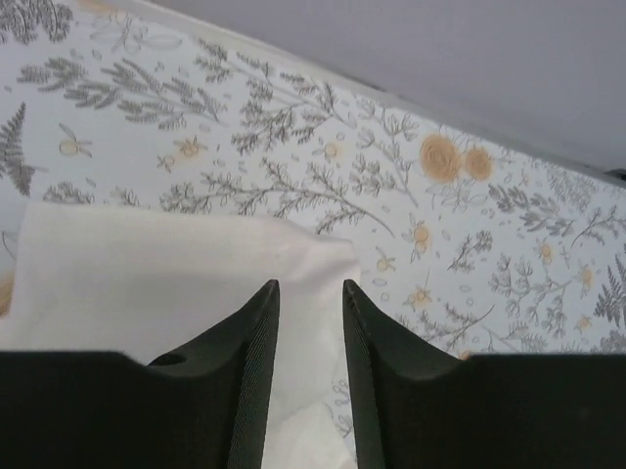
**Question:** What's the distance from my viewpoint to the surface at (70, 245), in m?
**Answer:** The camera is 0.205 m from the surface at (70, 245).

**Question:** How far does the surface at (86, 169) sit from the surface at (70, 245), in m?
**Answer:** About 0.043 m, straight-line.

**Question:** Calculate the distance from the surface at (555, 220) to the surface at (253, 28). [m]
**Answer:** Around 0.307 m, point to point.

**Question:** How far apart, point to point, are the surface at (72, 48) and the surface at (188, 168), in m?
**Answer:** About 0.091 m, straight-line.

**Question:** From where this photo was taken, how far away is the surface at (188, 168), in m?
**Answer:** The surface at (188, 168) sits about 0.233 m away.

